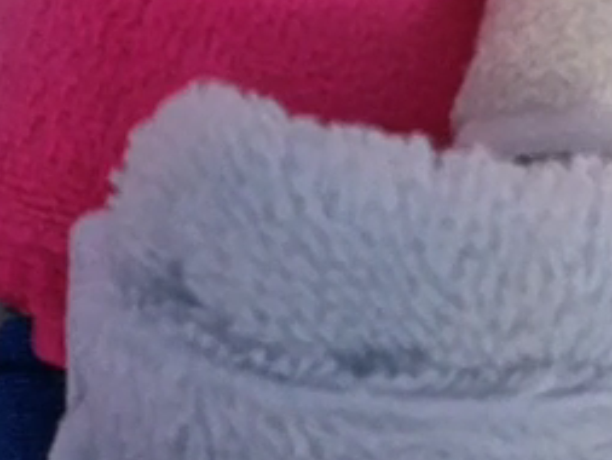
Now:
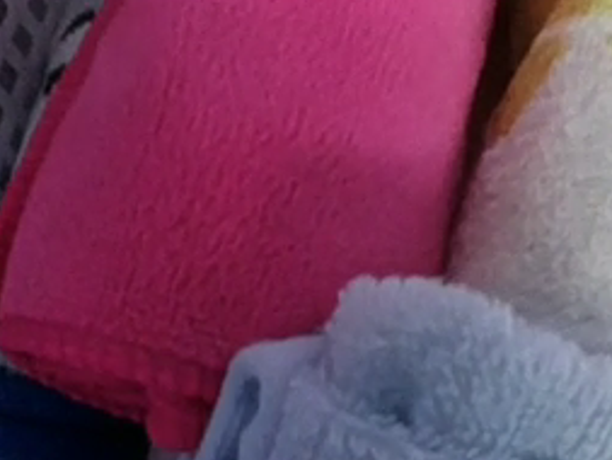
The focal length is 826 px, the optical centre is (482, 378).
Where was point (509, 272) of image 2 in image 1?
[514, 57]
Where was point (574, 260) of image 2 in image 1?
[603, 15]
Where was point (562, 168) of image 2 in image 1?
out of view
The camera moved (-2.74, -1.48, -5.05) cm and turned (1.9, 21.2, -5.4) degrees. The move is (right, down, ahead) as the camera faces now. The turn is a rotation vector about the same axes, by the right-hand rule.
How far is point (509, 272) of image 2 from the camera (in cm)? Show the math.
Same point in image 1: (514, 57)
Lens distortion: too large to triangulate
Depth by eye: about 12.8 cm
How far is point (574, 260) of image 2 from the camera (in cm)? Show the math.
Same point in image 1: (603, 15)
Lens distortion: too large to triangulate
Depth by eye: about 12.7 cm
